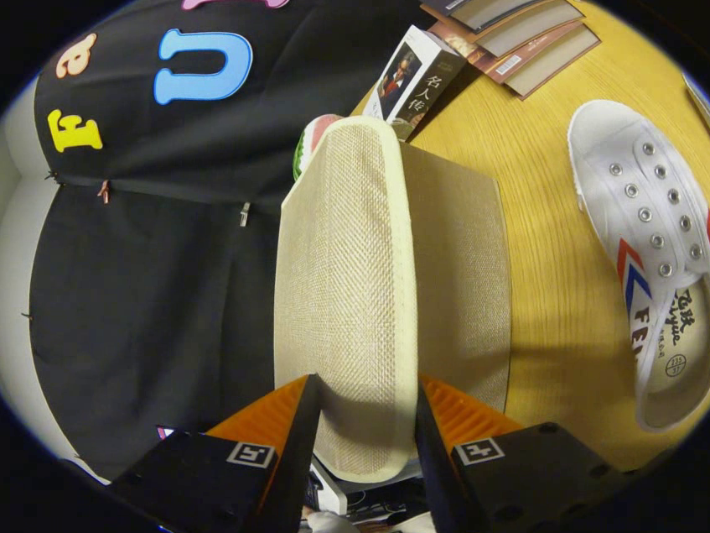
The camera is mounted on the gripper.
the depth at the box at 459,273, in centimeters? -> 19.3
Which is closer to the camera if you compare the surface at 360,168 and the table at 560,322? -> surface at 360,168
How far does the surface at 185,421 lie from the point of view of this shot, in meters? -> 0.800
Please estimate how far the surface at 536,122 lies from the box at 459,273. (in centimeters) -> 20.6
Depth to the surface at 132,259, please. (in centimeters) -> 90.8
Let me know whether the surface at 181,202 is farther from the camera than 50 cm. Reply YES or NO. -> YES
